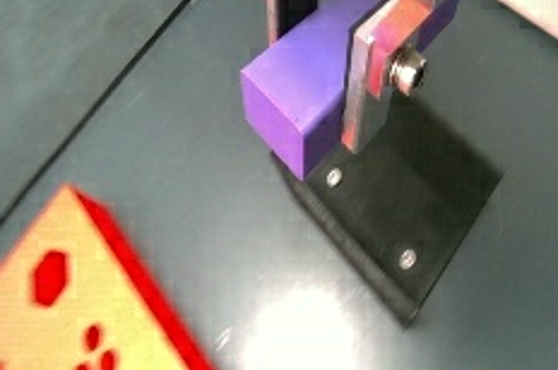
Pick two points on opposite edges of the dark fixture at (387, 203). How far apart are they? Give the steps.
Real size ≈ 11.1 cm
Edges: (338, 245), (463, 140)
Size in the image = √((463 − 338)² + (245 − 140)²) = 163 px
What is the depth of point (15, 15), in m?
0.347
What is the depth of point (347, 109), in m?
0.141
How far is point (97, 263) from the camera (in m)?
0.287
